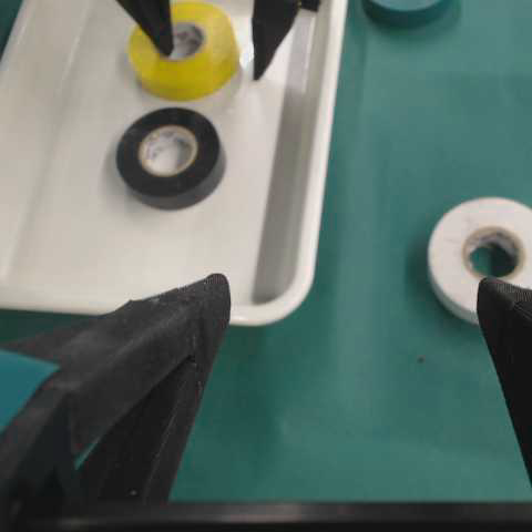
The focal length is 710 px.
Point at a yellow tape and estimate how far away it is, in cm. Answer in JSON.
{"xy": [212, 61], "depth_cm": 48.3}
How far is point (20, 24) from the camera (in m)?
0.48
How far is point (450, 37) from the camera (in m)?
0.51
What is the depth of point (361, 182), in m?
0.47
